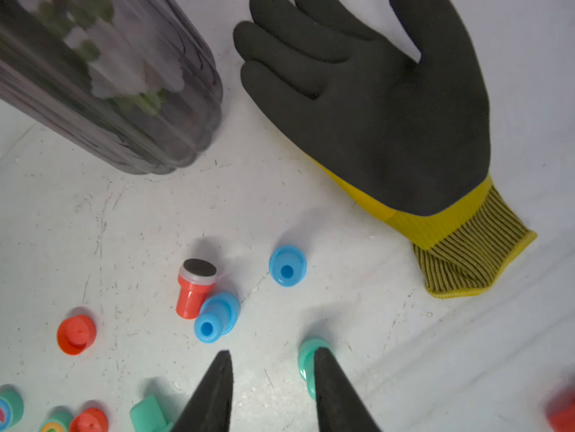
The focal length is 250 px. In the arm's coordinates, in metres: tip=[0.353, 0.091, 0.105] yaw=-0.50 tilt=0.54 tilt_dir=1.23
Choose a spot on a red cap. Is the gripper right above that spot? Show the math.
Red cap: pixel (77, 328)
Spot straight below the gripper: (284, 302)
Offset right in the image ≈ -0.162 m
Offset up in the image ≈ -0.023 m
Image right, in the arm's axes = (cos(yaw), sin(yaw)) = (cos(-0.50), sin(-0.50)) = (0.878, -0.479)
Image up, in the arm's axes = (-sin(yaw), cos(yaw)) = (0.479, 0.878)
Move = offset right · image right + offset up · image up = -0.162 · (0.878, -0.479) + (-0.023) · (0.479, 0.878) = (-0.153, 0.057) m
Goal = tip + move = (0.353, 0.091) + (-0.153, 0.057) = (0.200, 0.148) m
Distance to move = √((-0.153)² + 0.057²) = 0.163 m
Lined up (within 0.02 m)? 0.163 ≥ 0.02, so no
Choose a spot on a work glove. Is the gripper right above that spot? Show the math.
Work glove: pixel (389, 119)
Spot straight below the gripper: (284, 302)
Offset right in the image ≈ 0.070 m
Offset up in the image ≈ 0.118 m
Image right, in the arm's axes = (cos(yaw), sin(yaw)) = (cos(-0.50), sin(-0.50)) = (0.878, -0.479)
Image up, in the arm's axes = (-sin(yaw), cos(yaw)) = (0.479, 0.878)
Move = offset right · image right + offset up · image up = 0.070 · (0.878, -0.479) + 0.118 · (0.479, 0.878) = (0.118, 0.070) m
Goal = tip + move = (0.353, 0.091) + (0.118, 0.070) = (0.471, 0.161) m
Distance to move = √(0.118² + 0.070²) = 0.137 m
Lined up (within 0.02 m)? 0.137 ≥ 0.02, so no
